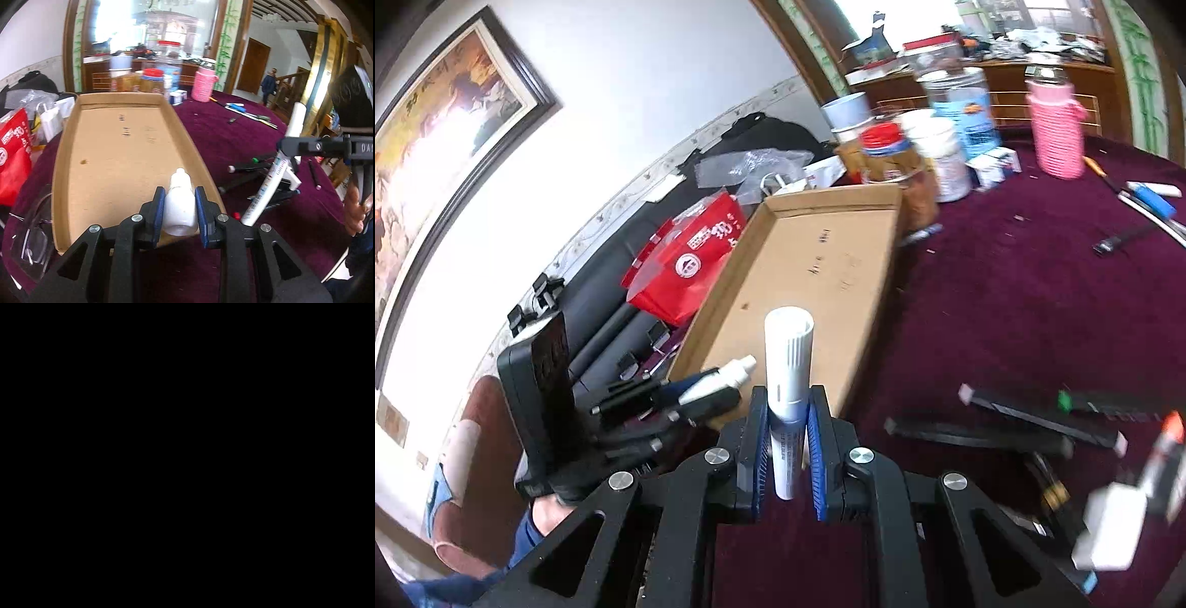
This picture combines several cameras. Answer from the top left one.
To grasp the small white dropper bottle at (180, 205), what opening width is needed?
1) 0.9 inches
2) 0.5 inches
1) 0.9 inches
